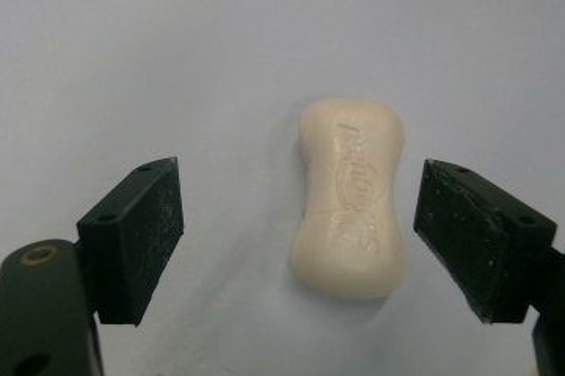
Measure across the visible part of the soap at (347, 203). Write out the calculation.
Actual span ≈ 8.8 cm
Endpoints: (347, 99), (347, 296)
Span in the image = 296 - 99 = 197 px
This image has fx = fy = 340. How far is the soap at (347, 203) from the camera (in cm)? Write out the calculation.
Depth = focal length × actual span / span in the image = 340 × 8.8 / 197 = 15.2 cm
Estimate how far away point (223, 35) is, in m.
0.20
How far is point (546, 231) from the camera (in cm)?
7.0
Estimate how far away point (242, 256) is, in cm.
16.7
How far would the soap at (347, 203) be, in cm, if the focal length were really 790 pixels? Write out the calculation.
Depth = focal length × actual span / span in the image = 790 × 8.8 / 197 = 35.3 cm
